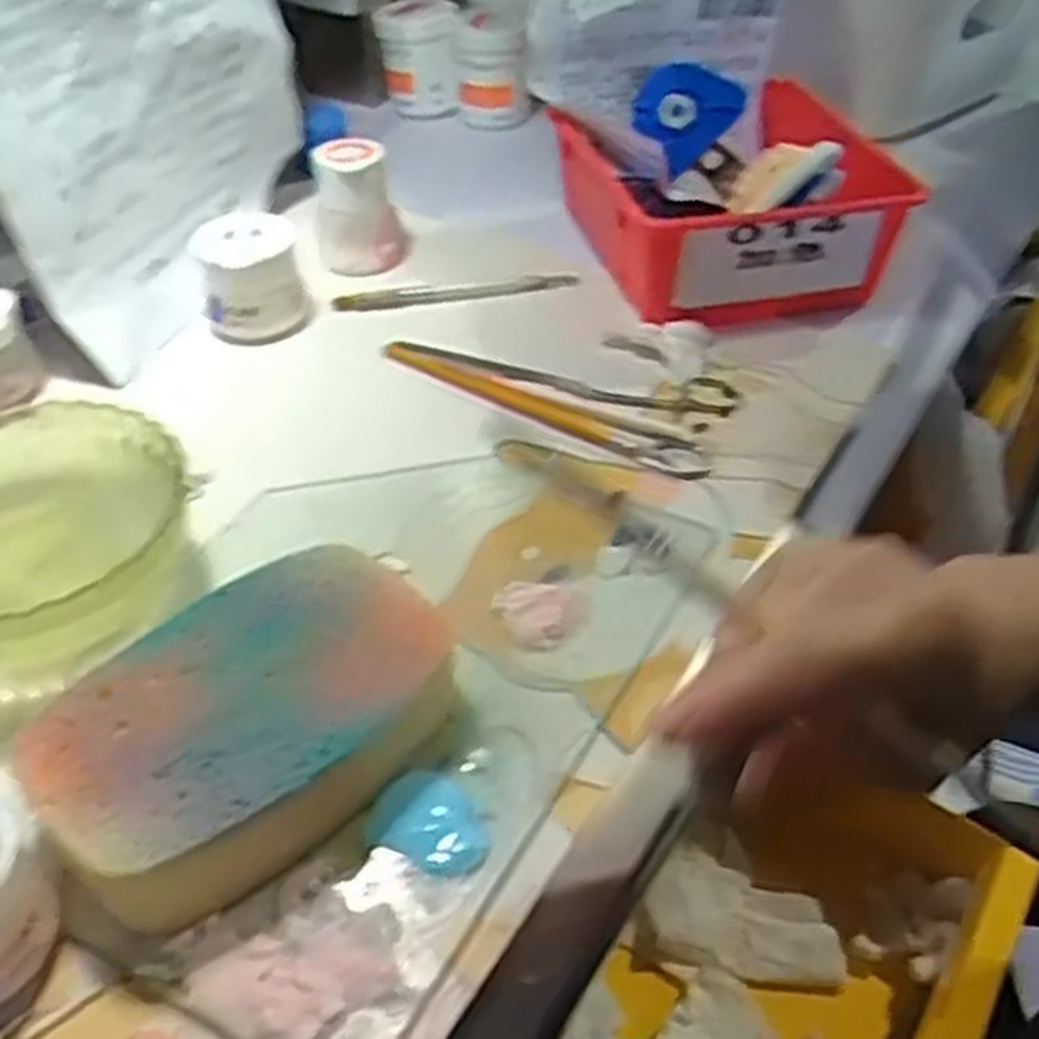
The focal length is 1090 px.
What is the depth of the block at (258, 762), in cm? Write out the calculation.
Edges: (64, 861), (438, 610)
Actual size: about 14.9 cm
Size in the image = sqrt((438 - 64)^2 + (861 - 610)^2) = 450 px
Distance from the camera = focal length * actual size / size in the image = 1090 * 14.9 / 450 = 36.1 cm
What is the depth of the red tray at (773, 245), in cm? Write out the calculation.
Edges: (576, 226), (918, 181)
Actual size: about 18.8 cm
Size in the image = sqrt((918 - 576)^2 + (226 - 181)^2) = 345 px
Distance from the camera = focal length * actual size / size in the image = 1090 * 18.8 / 345 = 59.4 cm
